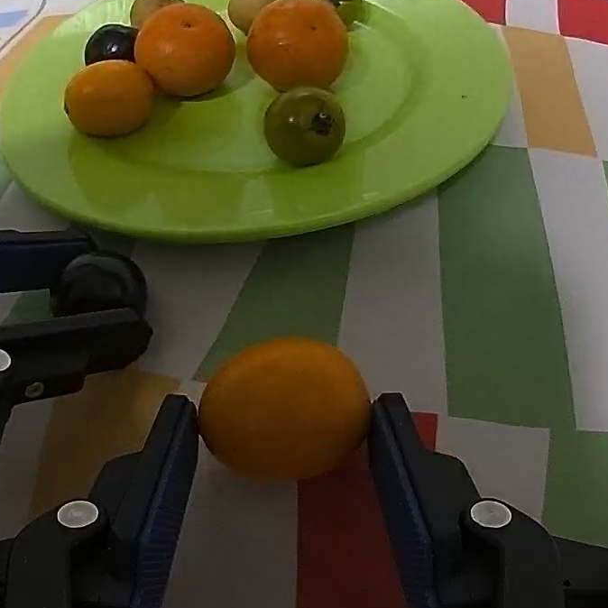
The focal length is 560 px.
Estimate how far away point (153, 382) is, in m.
0.149
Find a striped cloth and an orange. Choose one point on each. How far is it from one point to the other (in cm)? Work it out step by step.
Striped cloth: at (591, 218), depth ~ 17.7 cm
Orange: at (286, 409), depth ~ 11.0 cm
Gap across the image ~ 11.8 cm
Depth gap = 17.7 - 11.0 = 6.7 cm
Straight-line distance = sqrt(gap across the image**2 + depth gap**2) = sqrt(11.8**2 + 6.7**2) = 13.6 cm
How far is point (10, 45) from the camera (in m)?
0.294
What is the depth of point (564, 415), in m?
0.134
